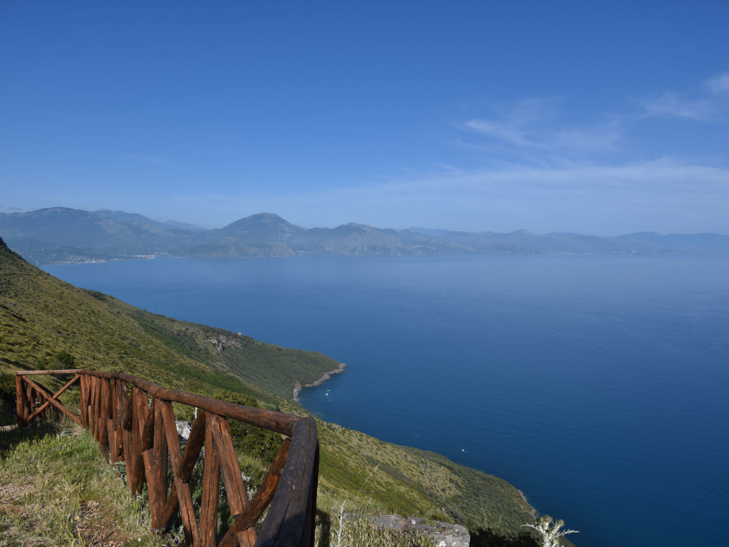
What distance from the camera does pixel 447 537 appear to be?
690 centimetres

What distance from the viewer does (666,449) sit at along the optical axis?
211ft

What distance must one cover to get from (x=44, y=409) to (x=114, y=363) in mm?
37096

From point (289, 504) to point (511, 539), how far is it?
26.1 m

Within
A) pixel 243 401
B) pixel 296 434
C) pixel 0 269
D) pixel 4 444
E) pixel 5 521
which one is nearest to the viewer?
pixel 296 434

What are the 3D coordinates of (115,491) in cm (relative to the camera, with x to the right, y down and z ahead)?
(-258, 226, 399)

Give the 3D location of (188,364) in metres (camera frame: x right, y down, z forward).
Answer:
(-27.89, 14.42, 60.81)

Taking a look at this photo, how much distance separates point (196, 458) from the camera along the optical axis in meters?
2.77

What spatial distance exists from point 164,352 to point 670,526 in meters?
75.3

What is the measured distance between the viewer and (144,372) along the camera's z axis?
133 feet

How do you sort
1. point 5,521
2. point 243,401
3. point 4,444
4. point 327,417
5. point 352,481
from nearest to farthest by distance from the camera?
point 5,521 < point 4,444 < point 243,401 < point 352,481 < point 327,417

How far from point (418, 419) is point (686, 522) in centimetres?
4263

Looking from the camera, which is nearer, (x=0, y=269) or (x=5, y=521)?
(x=5, y=521)

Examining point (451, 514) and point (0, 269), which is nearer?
point (451, 514)

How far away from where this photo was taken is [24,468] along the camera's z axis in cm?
476

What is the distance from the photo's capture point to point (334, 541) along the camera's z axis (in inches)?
127

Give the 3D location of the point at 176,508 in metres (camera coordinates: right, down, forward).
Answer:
(-1.61, 2.03, 3.31)

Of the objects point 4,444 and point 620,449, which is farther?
point 620,449

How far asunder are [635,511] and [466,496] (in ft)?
87.7

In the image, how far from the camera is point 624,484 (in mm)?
57477

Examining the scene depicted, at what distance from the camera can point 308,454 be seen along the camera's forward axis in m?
1.73

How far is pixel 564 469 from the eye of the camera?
201ft

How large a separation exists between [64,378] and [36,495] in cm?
1552
